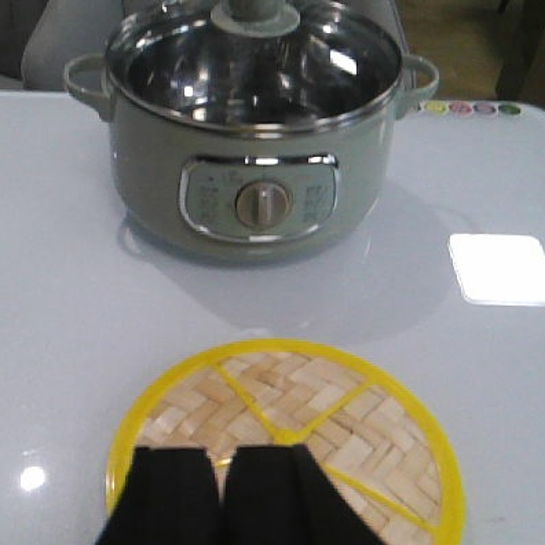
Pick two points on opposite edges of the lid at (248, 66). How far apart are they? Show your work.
Real size ≈ 23.0 cm
Opposite edges: (108, 66), (401, 66)
Size in the image = 401 - 108 = 293 px
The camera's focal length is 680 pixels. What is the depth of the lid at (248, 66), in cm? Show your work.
Depth = focal length * real size / size in the image = 680 * 23.0 / 293 = 53.4 cm
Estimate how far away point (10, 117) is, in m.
0.734
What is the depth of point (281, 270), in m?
0.579
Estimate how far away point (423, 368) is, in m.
0.509
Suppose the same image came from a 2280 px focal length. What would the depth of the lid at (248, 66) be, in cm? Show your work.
Depth = focal length * real size / size in the image = 2280 * 23.0 / 293 = 179.0 cm
